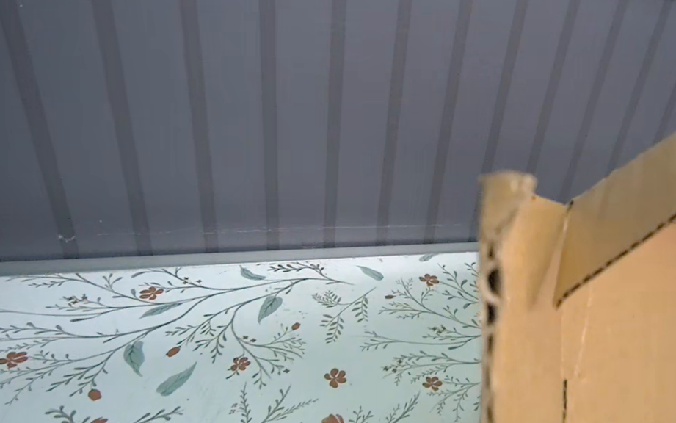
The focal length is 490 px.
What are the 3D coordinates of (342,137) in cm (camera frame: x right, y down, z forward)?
(1.0, -6.6, 50.5)

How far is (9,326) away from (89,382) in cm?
8.4

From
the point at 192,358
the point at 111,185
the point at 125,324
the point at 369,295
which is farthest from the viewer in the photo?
the point at 111,185

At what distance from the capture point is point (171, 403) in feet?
1.22

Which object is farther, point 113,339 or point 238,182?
point 238,182

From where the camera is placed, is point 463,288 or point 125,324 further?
point 463,288

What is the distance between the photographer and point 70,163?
0.50 meters

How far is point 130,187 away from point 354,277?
20.9cm

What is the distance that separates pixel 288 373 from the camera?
0.39 metres

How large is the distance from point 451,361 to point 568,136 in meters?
0.29

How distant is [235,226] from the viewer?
541 millimetres

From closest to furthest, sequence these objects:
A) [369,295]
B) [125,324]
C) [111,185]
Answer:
[125,324]
[369,295]
[111,185]

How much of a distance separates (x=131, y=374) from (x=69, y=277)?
0.404 ft

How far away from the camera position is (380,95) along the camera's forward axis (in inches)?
19.15

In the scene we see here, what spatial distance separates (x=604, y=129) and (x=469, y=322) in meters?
0.28

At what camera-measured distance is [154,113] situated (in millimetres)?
480

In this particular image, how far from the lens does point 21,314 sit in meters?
0.45

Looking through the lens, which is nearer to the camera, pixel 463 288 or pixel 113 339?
pixel 113 339

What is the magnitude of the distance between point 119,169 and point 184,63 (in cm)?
10.8

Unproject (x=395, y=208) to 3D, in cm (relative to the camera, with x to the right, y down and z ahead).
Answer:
(6.6, -0.2, 55.0)

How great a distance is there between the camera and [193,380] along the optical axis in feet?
1.28

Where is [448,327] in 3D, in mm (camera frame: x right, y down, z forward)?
(99, 98, 431)

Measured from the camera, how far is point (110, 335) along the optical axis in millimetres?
426
